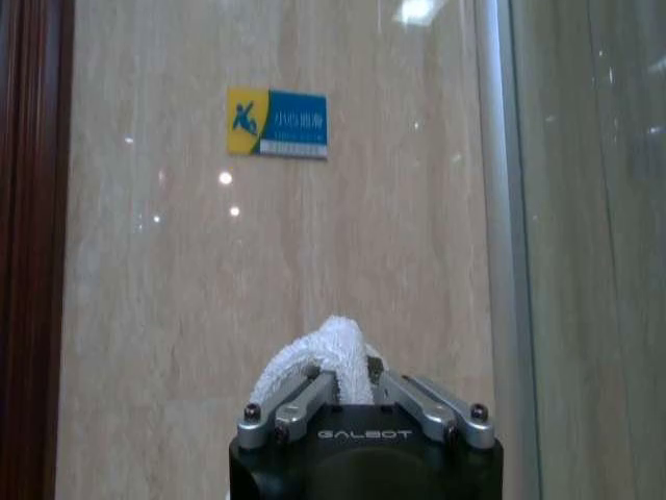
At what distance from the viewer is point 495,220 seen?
47.9 cm

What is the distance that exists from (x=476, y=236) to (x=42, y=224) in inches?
20.32

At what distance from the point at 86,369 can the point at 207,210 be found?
17.7cm

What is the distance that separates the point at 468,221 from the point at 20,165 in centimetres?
52.7

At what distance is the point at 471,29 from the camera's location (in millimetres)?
512

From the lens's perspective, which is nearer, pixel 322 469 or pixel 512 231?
pixel 322 469

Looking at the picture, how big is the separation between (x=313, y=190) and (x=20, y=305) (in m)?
0.315

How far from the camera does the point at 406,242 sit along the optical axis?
1.490ft

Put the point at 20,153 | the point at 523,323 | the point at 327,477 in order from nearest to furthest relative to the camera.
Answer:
1. the point at 327,477
2. the point at 20,153
3. the point at 523,323

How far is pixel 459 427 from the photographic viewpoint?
131mm

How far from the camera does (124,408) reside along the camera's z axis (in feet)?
1.179

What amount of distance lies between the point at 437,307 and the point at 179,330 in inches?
12.66

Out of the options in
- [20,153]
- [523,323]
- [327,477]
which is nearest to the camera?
[327,477]

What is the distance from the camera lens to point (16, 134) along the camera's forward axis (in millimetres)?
342

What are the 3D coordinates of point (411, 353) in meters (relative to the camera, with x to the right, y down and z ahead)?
(0.095, 0.095, 0.441)

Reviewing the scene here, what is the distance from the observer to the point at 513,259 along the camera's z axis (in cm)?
46.0

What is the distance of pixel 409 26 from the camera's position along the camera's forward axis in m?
0.487

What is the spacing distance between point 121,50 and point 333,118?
10.14 inches

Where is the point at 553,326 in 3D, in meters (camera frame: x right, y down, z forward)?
(0.285, 0.071, 0.449)

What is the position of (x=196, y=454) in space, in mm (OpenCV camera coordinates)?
(-157, 165, 372)

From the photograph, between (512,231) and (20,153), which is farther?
(512,231)

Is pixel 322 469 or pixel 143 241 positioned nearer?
pixel 322 469

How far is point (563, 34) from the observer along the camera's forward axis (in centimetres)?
49.0
